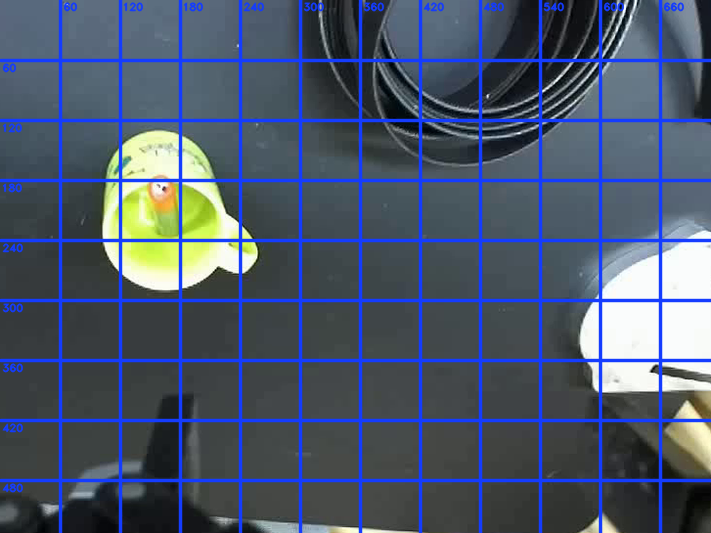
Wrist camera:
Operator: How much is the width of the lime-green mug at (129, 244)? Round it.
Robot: 9 cm
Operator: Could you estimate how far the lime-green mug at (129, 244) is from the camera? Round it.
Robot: 54 cm
